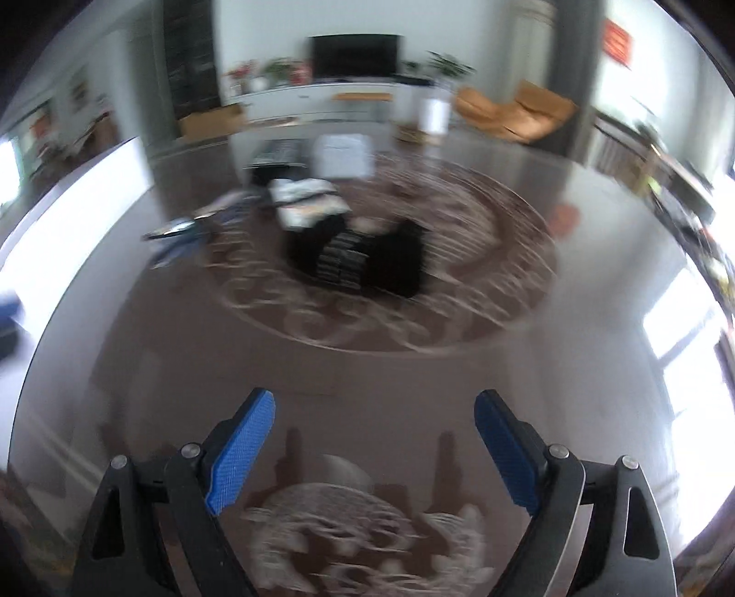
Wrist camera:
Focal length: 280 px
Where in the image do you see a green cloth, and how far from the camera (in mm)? I can't find the green cloth in this picture.
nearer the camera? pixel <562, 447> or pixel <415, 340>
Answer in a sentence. Checking pixel <562, 447> against pixel <415, 340>, the one with less depth is pixel <562, 447>.
